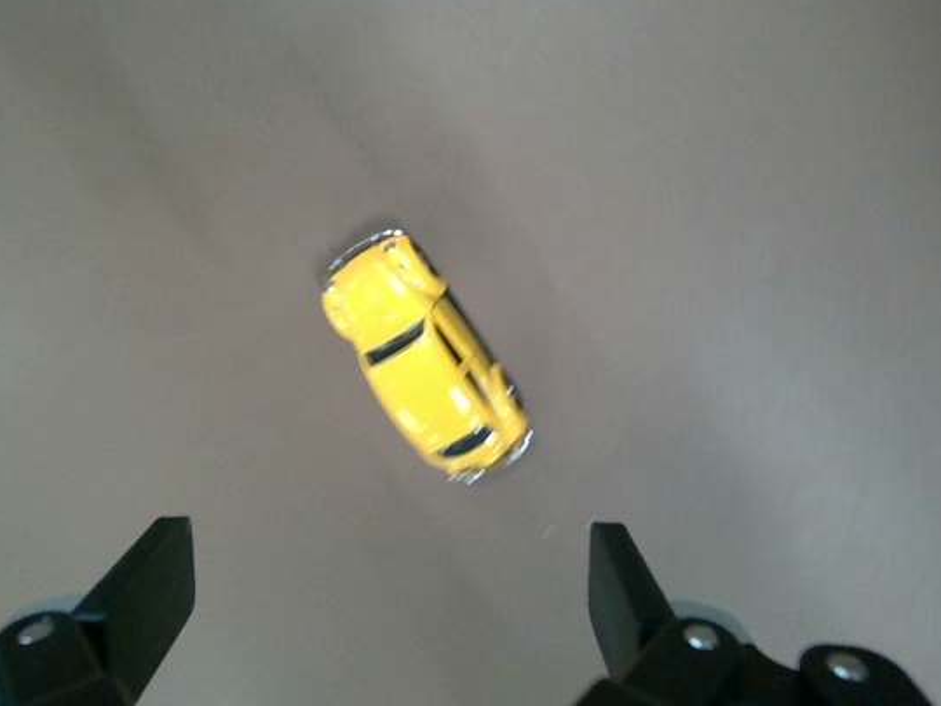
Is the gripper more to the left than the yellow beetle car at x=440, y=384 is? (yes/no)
yes

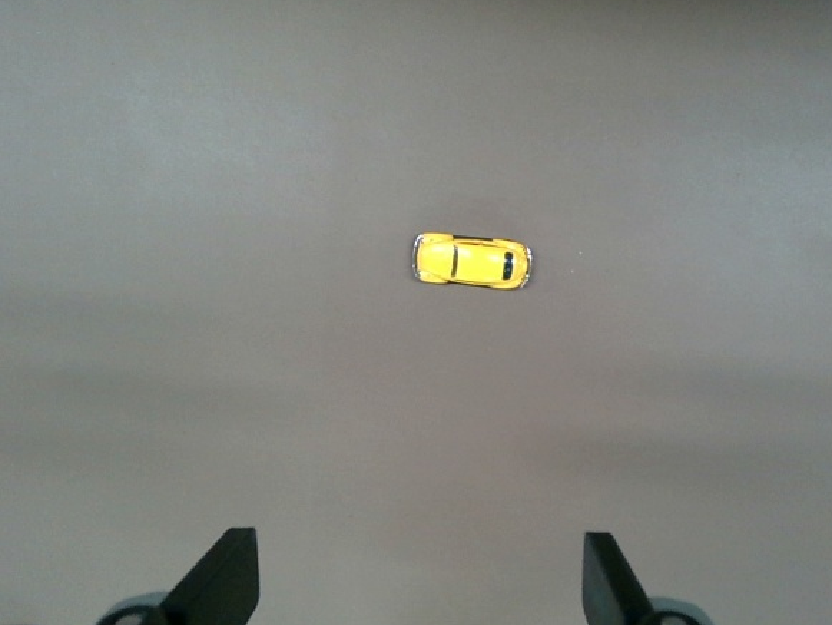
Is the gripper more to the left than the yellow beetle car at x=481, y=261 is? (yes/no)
yes

